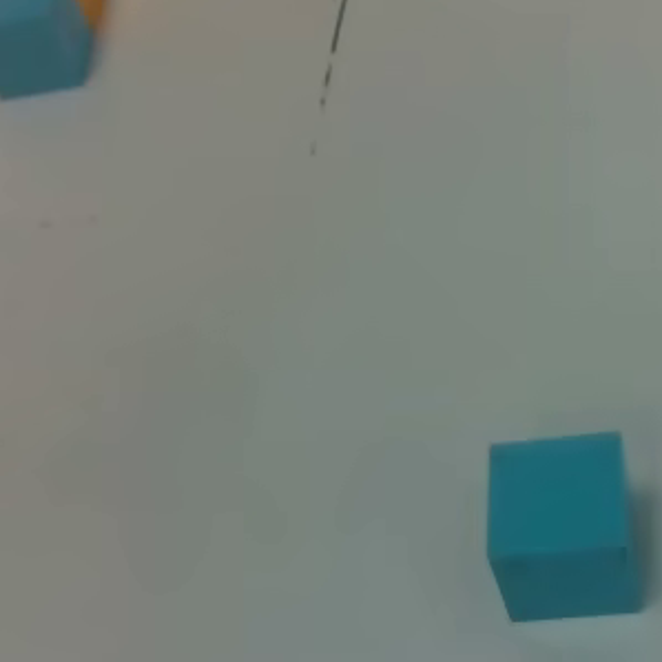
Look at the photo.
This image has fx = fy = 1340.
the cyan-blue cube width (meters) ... 0.041
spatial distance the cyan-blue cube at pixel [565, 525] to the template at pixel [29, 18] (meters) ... 0.369
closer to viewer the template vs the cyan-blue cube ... cyan-blue cube
